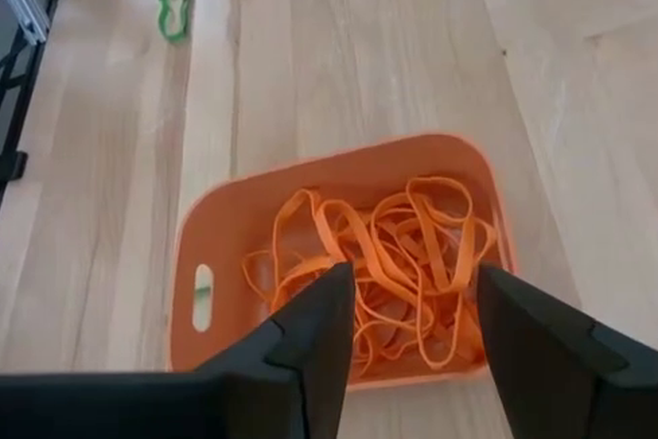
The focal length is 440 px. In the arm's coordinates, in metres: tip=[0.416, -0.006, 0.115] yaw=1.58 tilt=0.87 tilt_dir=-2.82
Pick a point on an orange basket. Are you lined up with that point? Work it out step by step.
Orange basket: pixel (351, 154)
Going straight down, the gripper lands at: (470, 334)
Error right in the image ≈ -0.045 m
Error up in the image ≈ 0.080 m
Image right, in the arm's axes = (cos(yaw), sin(yaw)) = (cos(1.58), sin(1.58)) = (-0.009, 1.000)
Image up, in the arm's axes = (-sin(yaw), cos(yaw)) = (-1.000, -0.009)
Move = error right · image right + error up · image up = -0.045 · (-0.009, 1.000) + 0.080 · (-1.000, -0.009) = (-0.080, -0.046) m
New position = tip + move = (0.416, -0.006) + (-0.080, -0.046) = (0.336, -0.052) m
Distance to move = √((-0.080)² + (-0.046)²) = 0.092 m
Lined up (within 0.02 m)? 0.092 ≥ 0.02, so no
